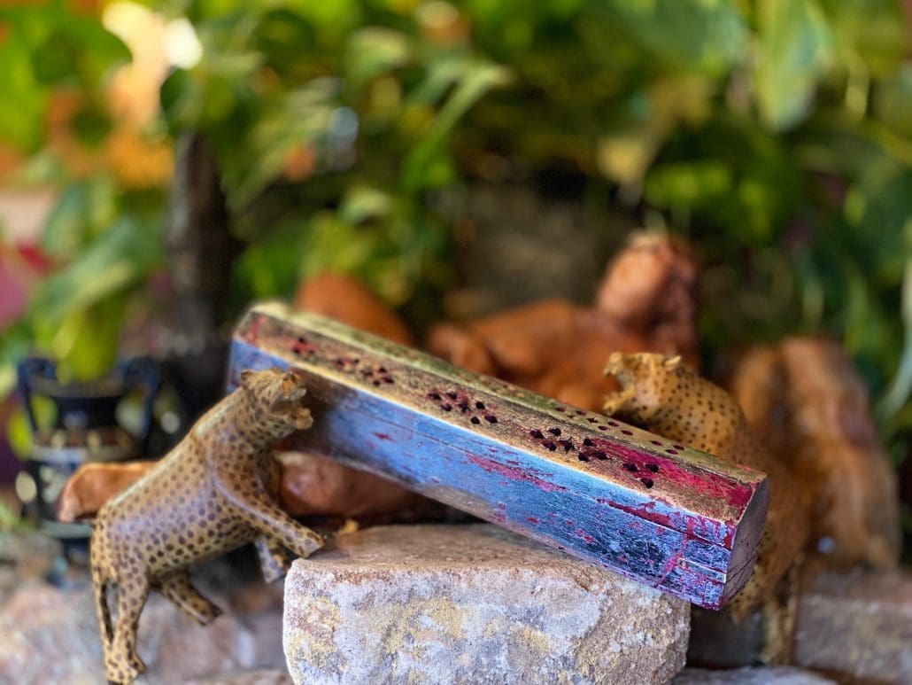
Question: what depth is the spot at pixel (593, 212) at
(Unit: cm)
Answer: About 77.0cm

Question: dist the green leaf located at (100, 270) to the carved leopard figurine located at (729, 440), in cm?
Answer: About 40.8cm

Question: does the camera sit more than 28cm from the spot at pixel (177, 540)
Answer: Yes

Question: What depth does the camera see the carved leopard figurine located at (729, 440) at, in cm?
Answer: About 52.4cm

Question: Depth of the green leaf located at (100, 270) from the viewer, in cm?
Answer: About 73.7cm

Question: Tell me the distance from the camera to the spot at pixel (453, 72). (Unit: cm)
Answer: About 67.9cm

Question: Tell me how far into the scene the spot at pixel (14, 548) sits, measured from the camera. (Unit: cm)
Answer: About 62.9cm

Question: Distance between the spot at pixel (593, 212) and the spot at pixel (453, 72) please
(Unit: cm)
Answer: About 14.5cm

